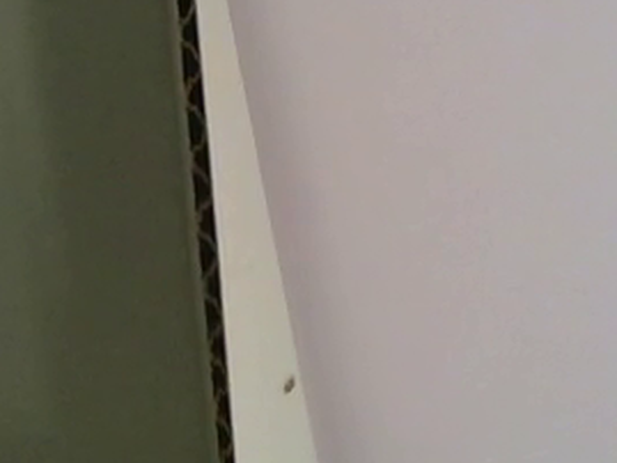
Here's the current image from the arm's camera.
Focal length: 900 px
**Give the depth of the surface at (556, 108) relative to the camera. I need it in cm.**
Around 39.3 centimetres.

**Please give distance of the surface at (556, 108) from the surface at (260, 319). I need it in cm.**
Around 17.8 centimetres.

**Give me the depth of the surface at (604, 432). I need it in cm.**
Around 42.3 centimetres.

